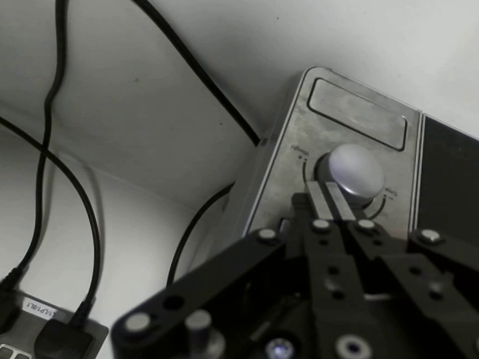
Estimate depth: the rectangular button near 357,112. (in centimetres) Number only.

22

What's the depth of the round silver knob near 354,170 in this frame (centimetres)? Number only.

18

